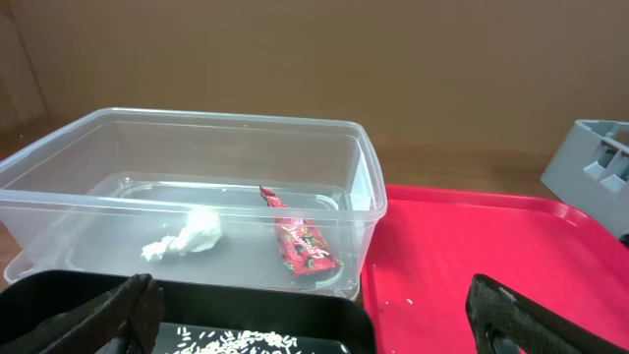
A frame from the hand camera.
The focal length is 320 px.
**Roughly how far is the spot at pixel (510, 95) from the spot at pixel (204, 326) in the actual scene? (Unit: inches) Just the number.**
23.9

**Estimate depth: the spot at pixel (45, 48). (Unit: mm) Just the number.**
578

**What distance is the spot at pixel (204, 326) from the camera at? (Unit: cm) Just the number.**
25.9

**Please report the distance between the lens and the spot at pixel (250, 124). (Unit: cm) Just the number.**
38.3

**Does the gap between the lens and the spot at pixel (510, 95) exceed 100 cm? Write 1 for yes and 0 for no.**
0

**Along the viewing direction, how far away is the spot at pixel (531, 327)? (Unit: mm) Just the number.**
67

